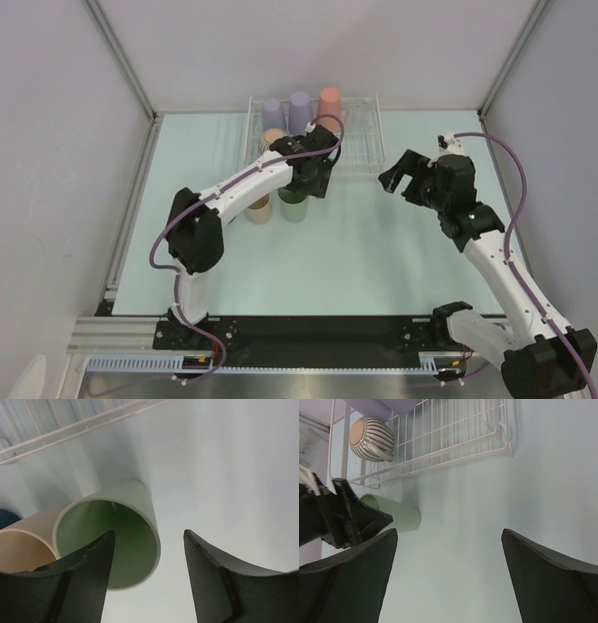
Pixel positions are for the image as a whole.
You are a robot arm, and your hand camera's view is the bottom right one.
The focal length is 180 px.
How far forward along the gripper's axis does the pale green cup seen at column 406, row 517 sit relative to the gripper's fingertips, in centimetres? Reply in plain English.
For the fingertips to be even with the pale green cup seen at column 406, row 517, the arm must advance 15.8 cm.
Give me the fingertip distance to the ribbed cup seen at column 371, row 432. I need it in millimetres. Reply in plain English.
Distance from the claw tips to the ribbed cup seen at column 371, row 432 is estimated at 354 mm.
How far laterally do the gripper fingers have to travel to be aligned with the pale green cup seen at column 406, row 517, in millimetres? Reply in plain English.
The horizontal offset in the image from the tool tip to the pale green cup seen at column 406, row 517 is 94 mm left.
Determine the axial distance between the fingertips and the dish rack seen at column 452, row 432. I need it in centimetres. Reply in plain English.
The fingertips would come level with the dish rack seen at column 452, row 432 after a forward move of 31.3 cm.
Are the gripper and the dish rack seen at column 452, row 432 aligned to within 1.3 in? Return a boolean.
false
